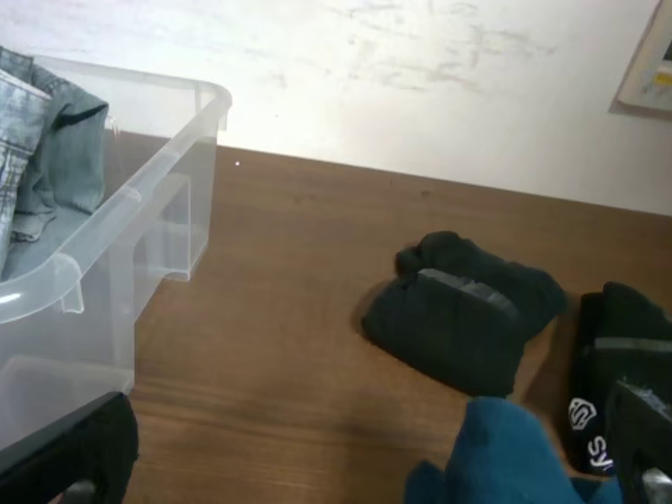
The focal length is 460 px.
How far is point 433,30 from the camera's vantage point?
525mm

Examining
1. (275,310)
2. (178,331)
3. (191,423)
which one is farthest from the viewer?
(275,310)

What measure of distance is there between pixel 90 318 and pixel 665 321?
1.265 ft

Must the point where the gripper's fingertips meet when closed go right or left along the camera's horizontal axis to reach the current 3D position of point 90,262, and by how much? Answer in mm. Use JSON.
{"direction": "left", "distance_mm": 99}

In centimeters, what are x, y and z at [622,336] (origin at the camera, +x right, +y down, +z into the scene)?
(21.0, 6.2, 32.4)

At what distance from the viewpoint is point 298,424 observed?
0.910 feet

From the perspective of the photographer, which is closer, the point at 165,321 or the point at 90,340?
the point at 90,340

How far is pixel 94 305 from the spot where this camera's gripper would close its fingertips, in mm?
169

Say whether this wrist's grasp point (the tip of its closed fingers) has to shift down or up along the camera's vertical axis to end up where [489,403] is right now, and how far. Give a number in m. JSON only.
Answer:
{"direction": "down", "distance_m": 0.025}

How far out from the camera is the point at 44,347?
7.93 inches

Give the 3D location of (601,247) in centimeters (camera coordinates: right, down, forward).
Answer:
(32.1, -0.6, 53.5)

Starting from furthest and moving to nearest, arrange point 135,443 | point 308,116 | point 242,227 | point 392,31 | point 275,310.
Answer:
point 308,116, point 392,31, point 242,227, point 275,310, point 135,443

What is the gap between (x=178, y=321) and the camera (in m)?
0.336

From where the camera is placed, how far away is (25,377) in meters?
0.203

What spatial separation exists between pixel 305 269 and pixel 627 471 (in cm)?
34.3

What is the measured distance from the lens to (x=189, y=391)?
0.288 metres

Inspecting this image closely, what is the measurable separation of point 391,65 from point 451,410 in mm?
416

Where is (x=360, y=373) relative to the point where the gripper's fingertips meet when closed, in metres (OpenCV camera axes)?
(0.014, 0.050, 0.223)

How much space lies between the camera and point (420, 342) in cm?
31.7

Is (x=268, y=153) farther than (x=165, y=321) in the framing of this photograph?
Yes

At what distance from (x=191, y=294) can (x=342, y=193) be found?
24.4cm

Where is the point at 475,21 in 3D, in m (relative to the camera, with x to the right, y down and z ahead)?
(0.162, -0.268, 0.518)

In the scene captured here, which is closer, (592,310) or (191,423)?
(191,423)

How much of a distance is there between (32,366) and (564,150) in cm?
62.3

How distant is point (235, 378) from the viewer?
29.9 centimetres

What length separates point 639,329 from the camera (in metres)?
0.326

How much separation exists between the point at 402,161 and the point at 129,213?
0.462 m
